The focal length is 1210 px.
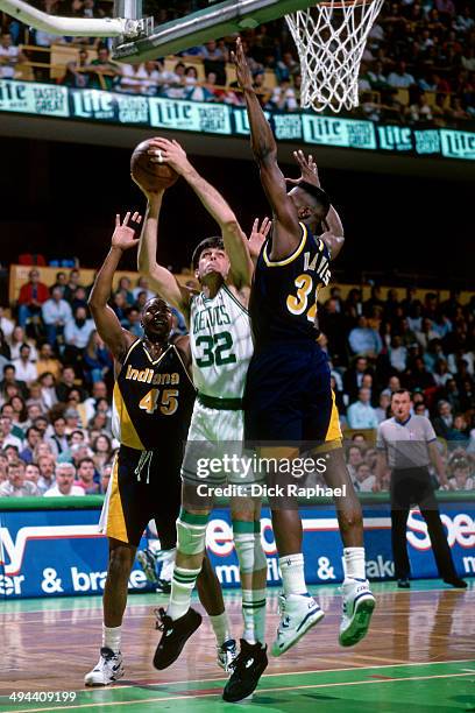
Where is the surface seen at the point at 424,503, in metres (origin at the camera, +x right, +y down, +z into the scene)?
(2.16, 1.70, 13.95)

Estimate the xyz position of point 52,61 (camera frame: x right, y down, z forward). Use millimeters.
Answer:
(-3233, -5171, 21125)

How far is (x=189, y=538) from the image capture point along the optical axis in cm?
734

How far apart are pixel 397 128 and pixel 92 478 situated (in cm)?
1231

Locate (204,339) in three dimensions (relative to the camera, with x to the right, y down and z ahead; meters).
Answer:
(-0.20, -0.10, 7.43)

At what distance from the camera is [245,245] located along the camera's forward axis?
7215 mm

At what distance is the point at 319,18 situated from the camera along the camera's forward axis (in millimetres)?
12508

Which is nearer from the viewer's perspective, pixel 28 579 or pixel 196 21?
pixel 196 21

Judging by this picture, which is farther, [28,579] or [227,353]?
[28,579]

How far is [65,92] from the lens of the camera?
20625 mm

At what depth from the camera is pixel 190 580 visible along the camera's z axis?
734cm

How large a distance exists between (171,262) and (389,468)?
41.0 ft

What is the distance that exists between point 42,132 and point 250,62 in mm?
4316

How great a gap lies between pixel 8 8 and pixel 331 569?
8071 millimetres

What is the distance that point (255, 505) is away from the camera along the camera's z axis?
7301mm

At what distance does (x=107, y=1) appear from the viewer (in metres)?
22.6

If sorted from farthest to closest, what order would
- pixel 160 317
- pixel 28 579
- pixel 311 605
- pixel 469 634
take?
pixel 28 579, pixel 469 634, pixel 160 317, pixel 311 605

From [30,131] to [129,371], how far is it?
1457 cm

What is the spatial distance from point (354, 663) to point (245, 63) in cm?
422

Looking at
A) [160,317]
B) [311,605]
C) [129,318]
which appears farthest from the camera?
[129,318]

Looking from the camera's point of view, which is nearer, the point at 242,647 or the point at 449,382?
the point at 242,647

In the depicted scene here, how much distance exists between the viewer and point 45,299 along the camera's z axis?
782 inches

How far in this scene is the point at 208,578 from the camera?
26.5ft
